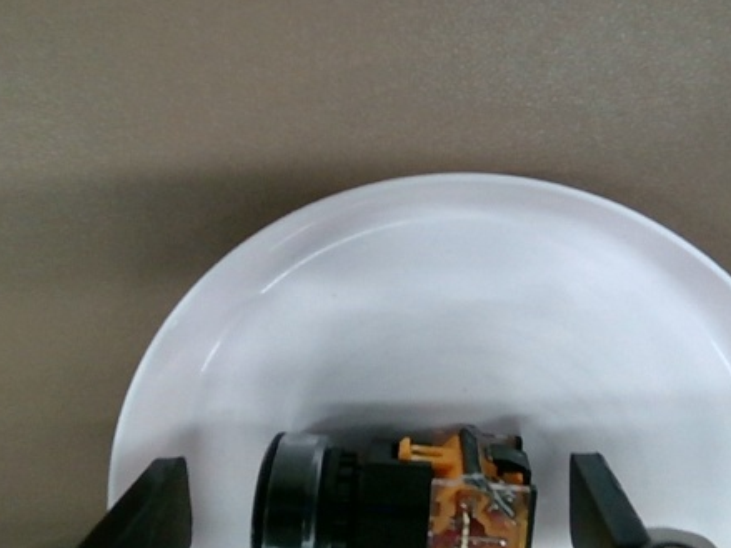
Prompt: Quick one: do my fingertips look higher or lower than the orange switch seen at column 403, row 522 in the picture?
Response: higher

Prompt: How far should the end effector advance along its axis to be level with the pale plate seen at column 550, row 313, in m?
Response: about 0.01 meters

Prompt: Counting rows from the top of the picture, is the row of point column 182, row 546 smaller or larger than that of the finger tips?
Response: larger

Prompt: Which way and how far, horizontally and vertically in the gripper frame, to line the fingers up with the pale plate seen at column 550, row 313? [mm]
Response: right by 45 millimeters / up by 38 millimeters

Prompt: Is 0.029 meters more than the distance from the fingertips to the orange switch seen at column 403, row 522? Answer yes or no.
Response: yes

